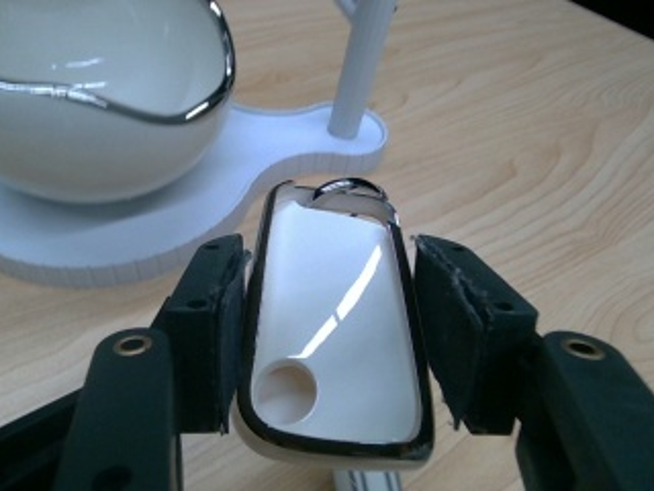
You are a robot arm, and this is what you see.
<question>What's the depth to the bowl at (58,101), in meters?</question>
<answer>The range from the camera to the bowl at (58,101) is 0.148 m.</answer>
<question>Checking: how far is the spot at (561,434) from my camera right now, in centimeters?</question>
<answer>The z-distance from the camera to the spot at (561,434) is 6.2 cm.</answer>
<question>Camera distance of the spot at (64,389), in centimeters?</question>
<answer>The camera is separated from the spot at (64,389) by 17.0 cm.</answer>
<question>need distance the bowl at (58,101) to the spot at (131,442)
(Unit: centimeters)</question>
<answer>The vector from the bowl at (58,101) to the spot at (131,442) has a length of 14.2 cm.</answer>
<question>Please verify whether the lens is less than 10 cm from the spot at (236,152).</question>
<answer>no</answer>
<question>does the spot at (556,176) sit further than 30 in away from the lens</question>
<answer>no</answer>
